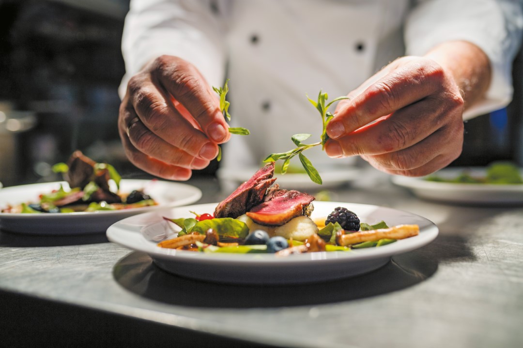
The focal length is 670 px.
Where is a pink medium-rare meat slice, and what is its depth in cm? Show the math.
Location: (282, 208)
Edge pixels: (249, 217), (315, 198)
Span in pixels = √((315 - 249)² + (217 - 198)²) = 69 px
Real span ≈ 6.3 cm
Depth = focal length · real span / span in pixels = 670 · 6.3 / 69 = 61.2 cm
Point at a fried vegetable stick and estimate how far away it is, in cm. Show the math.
Location: (377, 234)
Edge pixels: (335, 239), (418, 229)
Span in pixels = √((418 - 335)² + (239 - 229)²) = 84 px
Real span ≈ 7.1 cm
Depth = focal length · real span / span in pixels = 670 · 7.1 / 84 = 56.6 cm
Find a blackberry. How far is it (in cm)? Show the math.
Location: (344, 218)
Edge pixels: (329, 214), (359, 224)
Span in pixels = √((359 - 329)² + (224 - 214)²) = 32 px
Real span ≈ 3.0 cm
Depth = focal length · real span / span in pixels = 670 · 3.0 / 32 = 62.8 cm
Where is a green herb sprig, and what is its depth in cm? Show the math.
Location: (304, 137)
Edge pixels: (284, 172), (339, 96)
Span in pixels = √((339 - 284)² + (172 - 96)²) = 94 px
Real span ≈ 8.6 cm
Depth = focal length · real span / span in pixels = 670 · 8.6 / 94 = 61.3 cm
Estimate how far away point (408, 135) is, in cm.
62.9
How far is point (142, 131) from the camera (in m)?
0.699
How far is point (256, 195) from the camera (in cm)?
64.1
